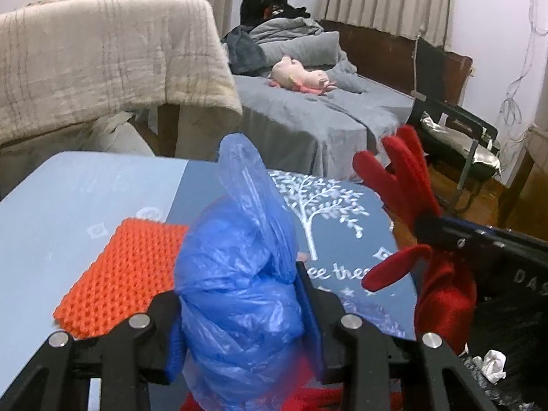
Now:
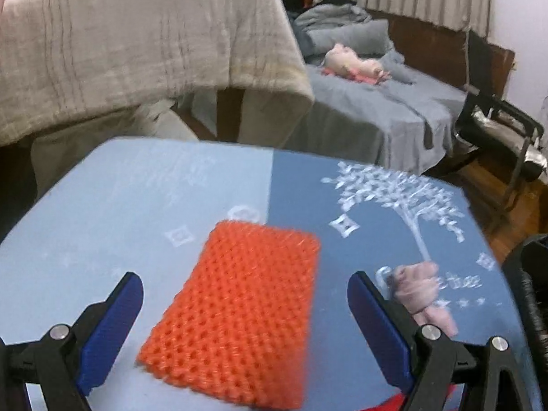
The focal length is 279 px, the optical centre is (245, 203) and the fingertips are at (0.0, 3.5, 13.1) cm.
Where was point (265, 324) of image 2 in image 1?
[143, 295]
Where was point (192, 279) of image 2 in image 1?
[97, 261]
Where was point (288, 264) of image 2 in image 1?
[169, 252]
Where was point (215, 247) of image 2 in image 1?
[117, 238]
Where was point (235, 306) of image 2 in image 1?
[122, 281]
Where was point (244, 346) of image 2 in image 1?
[124, 310]
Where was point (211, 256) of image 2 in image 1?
[112, 245]
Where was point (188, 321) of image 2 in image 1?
[88, 290]
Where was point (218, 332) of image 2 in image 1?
[107, 299]
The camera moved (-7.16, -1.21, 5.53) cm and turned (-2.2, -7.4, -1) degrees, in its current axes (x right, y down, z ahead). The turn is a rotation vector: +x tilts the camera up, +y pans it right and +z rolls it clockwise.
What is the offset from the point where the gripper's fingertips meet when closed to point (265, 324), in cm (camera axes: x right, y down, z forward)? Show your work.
Match in image 1: (143, 295)
Lens distortion: too large to triangulate
Estimated depth ≈ 17.0 cm
Right of the camera ≈ 1.3 cm
Down from the camera ≈ 7.9 cm
From the fingertips = (right, down, depth) - fingertips = (1.3, 7.9, 17.0) - (0.0, 3.5, 13.1) = (1.3, 4.4, 3.9) cm
If I closed now, would that point be between the fingertips? no
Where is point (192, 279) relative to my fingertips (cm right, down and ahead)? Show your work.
Match in image 1: (97, 261)
Lens distortion: too large to triangulate
Estimated depth ≈ 19.5 cm
Right of the camera ≈ -3.9 cm
Down from the camera ≈ 5.5 cm
From the fingertips = (right, down, depth) - fingertips = (-3.9, 5.5, 19.5) - (0.0, 3.5, 13.1) = (-3.9, 2.0, 6.4) cm
If I closed now, would that point be between the fingertips? no
